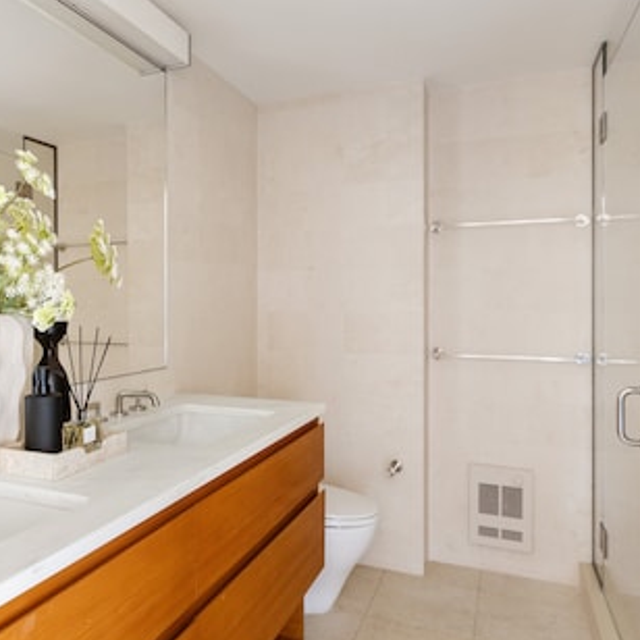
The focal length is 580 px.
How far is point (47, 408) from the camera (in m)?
1.23
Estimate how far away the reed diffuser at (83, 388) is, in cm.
183.2
